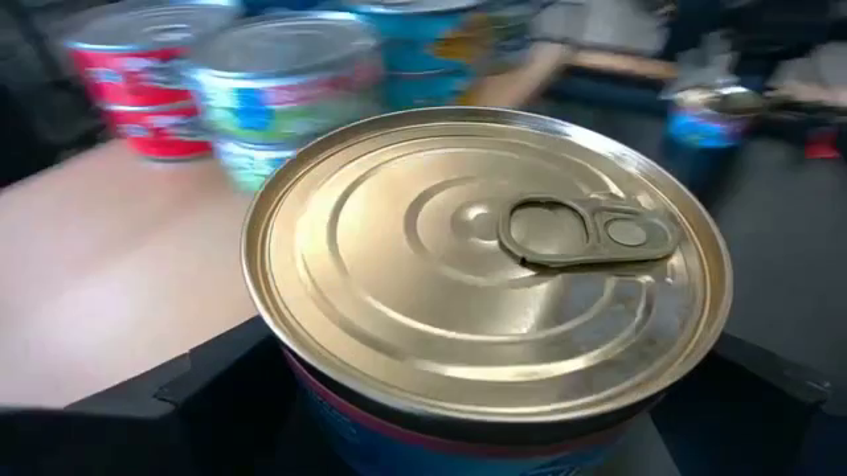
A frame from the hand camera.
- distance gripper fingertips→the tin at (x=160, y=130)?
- It's 0.195 m.
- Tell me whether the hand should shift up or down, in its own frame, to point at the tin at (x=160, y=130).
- For pointing at the tin at (x=160, y=130), the required vertical shift in the end effector's frame is up.
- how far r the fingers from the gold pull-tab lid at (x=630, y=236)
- It's 0.046 m.
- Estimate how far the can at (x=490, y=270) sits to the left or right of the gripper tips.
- Roughly 0.001 m to the right for the can at (x=490, y=270).
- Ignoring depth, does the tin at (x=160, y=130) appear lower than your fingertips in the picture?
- No.
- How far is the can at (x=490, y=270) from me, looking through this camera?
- It's about 0.075 m away.
